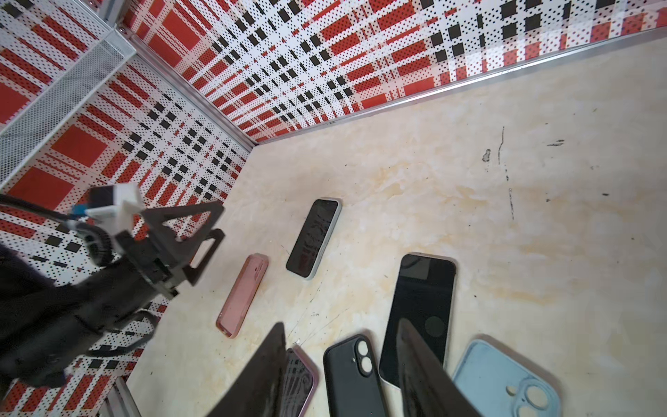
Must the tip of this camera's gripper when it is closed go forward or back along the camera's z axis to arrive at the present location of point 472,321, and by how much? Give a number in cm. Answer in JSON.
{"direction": "forward", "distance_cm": 16.4}

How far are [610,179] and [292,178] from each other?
0.542 metres

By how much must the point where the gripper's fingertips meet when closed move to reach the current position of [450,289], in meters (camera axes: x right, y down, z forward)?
(0.134, 0.046, 0.184)

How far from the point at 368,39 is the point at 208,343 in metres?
0.667

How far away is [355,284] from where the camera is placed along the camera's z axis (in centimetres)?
36.0

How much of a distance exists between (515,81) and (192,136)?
0.851 meters

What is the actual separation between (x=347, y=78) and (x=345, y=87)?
2.9 centimetres

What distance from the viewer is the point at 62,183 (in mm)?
542

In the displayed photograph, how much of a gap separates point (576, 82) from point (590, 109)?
0.053m

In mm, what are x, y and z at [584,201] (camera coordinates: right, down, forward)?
(268, -2, 255)

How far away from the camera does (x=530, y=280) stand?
0.247 meters

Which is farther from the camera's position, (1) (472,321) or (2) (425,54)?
(2) (425,54)

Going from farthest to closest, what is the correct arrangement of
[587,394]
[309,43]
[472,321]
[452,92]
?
[309,43]
[452,92]
[472,321]
[587,394]

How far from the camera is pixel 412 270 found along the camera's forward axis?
1.026 ft

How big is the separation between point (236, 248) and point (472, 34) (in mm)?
655

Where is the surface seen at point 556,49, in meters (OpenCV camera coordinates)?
(0.355, -0.234, 0.379)

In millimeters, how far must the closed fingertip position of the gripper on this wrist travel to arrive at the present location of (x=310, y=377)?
285

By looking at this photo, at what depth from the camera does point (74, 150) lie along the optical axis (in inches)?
21.97

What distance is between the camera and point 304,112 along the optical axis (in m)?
0.702

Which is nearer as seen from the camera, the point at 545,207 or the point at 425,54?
the point at 545,207

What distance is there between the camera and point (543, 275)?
244 millimetres

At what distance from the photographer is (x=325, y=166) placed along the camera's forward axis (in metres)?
0.550

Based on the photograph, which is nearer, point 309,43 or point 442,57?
point 442,57

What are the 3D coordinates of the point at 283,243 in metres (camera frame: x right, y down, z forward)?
(-0.115, 0.080, 0.501)

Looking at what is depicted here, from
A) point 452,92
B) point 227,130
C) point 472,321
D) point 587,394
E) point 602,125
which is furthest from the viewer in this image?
point 227,130

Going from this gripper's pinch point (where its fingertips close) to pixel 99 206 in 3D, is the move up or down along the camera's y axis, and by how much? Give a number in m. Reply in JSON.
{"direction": "up", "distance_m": 0.048}

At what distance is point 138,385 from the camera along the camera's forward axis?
0.542 meters
